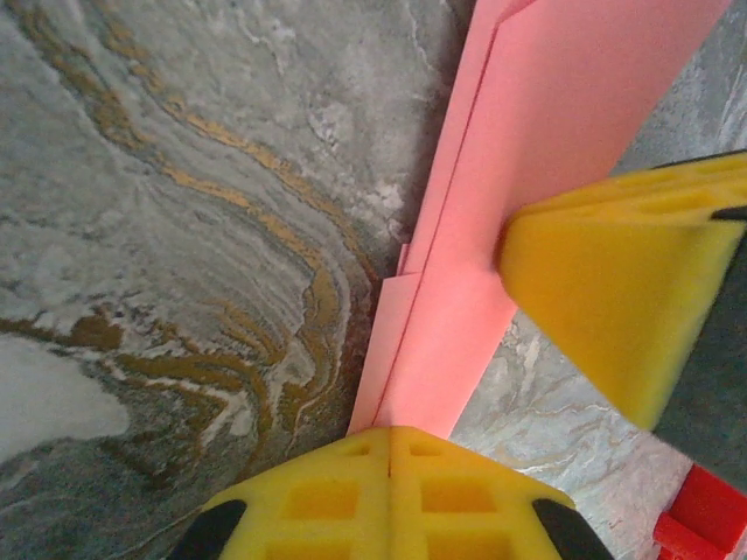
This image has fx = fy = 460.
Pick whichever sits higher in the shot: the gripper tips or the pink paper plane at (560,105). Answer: The pink paper plane at (560,105) is higher in the shot.
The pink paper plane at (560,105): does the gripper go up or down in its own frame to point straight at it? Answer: Move the gripper up.
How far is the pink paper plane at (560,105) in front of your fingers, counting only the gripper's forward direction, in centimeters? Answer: The pink paper plane at (560,105): 3.0 cm.
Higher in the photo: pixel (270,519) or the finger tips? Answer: The finger tips are higher in the photo.
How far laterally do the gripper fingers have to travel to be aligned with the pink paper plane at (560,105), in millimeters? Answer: About 35 mm to the right.
